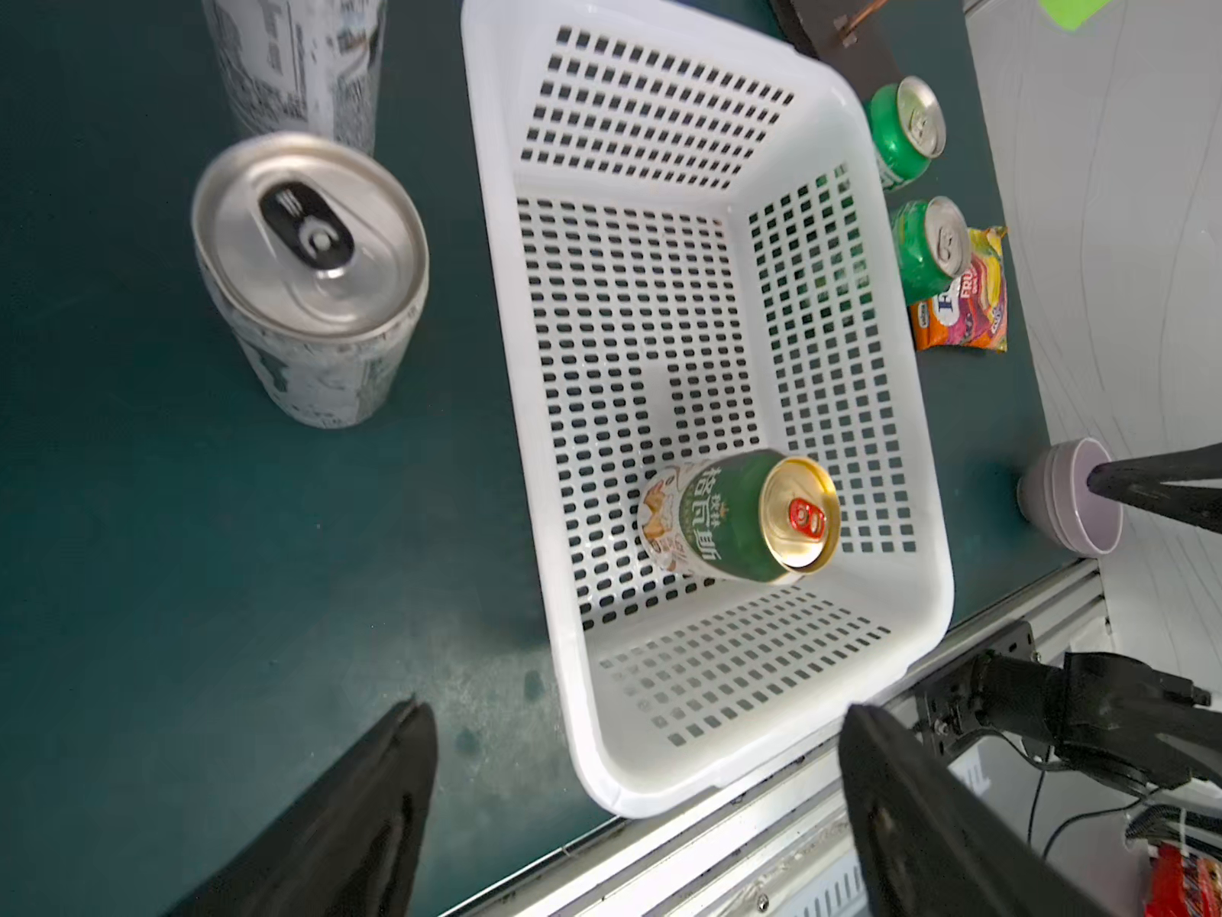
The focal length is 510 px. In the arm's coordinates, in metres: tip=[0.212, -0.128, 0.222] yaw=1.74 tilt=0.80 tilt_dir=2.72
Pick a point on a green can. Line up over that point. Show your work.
Green can: at (906, 132)
Spot straight below the gripper: (445, 610)
Gap right in the image ≈ 0.252 m
Gap up in the image ≈ 0.282 m
Image right, in the arm's axes = (cos(yaw), sin(yaw)) = (cos(1.74), sin(1.74)) = (-0.168, 0.986)
Image up, in the arm's axes = (-sin(yaw), cos(yaw)) = (-0.986, -0.168)
Move = gap right × image right + gap up × image up = 0.252 × (-0.168, 0.986) + 0.282 × (-0.986, -0.168) = (-0.320, 0.201) m
Goal = tip + move = (0.212, -0.128) + (-0.320, 0.201) = (-0.108, 0.073) m
Distance to move = √((-0.320)² + 0.201²) = 0.378 m
Already lined up (within 0.02 m)? 0.378 ≥ 0.02, so no
